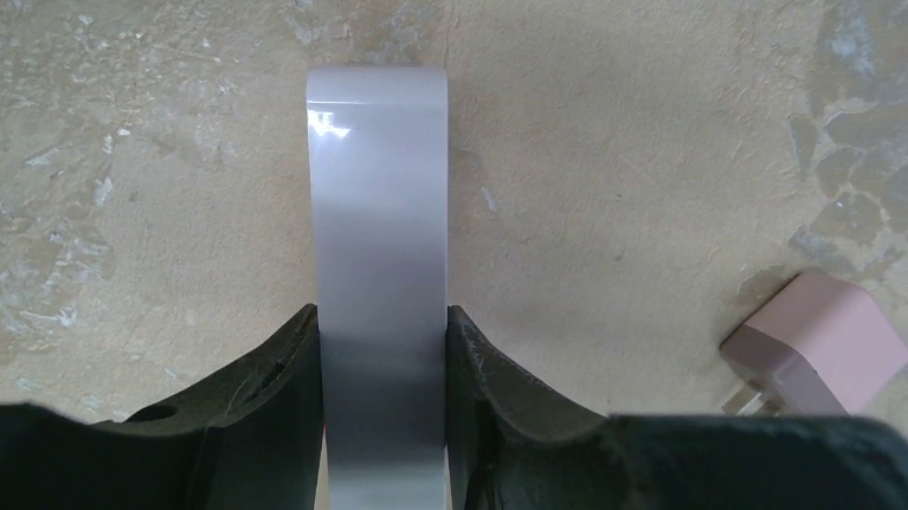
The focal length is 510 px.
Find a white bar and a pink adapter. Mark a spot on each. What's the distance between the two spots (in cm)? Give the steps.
White bar: pixel (379, 275), depth ≈ 11.7 cm
Pink adapter: pixel (823, 344), depth ≈ 16.9 cm
Offset across the image ≈ 14.9 cm
Depth offset = 16.9 − 11.7 = 5.2 cm
Straight-line distance = √(offset across the image² + depth offset²) = √(14.9² + 5.2²) = 15.8 cm
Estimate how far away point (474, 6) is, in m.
0.155
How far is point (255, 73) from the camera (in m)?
0.151
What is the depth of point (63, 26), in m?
0.141
